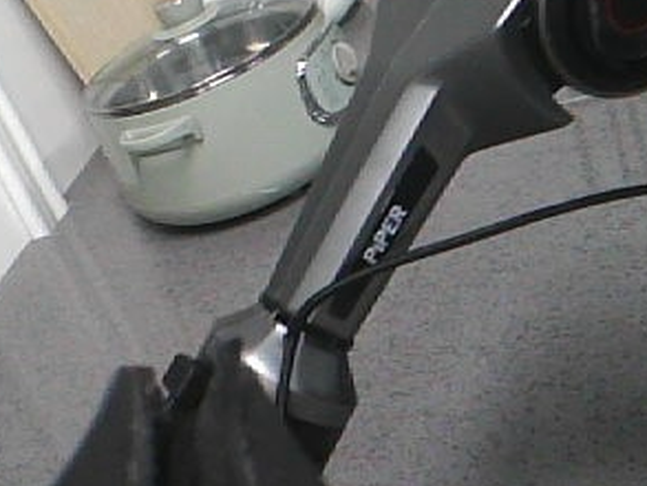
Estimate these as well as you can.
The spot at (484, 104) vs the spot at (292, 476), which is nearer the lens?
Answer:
The spot at (292, 476)
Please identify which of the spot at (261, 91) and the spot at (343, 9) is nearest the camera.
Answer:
The spot at (261, 91)
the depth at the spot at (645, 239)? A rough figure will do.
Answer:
731 mm
